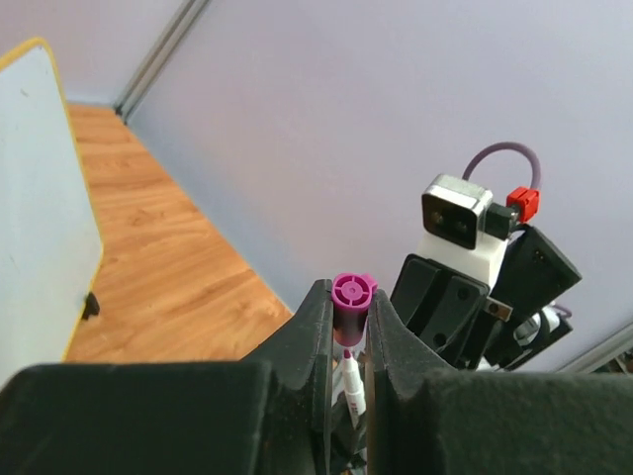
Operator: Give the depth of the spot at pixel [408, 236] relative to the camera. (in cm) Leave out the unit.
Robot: 83.1
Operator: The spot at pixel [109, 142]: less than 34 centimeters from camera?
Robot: No
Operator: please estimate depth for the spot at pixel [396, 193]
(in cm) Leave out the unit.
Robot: 82.3
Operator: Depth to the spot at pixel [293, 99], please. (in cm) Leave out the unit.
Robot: 85.7
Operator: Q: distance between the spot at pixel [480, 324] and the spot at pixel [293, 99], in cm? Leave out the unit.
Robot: 68.6
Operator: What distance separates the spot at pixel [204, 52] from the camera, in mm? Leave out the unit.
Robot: 902
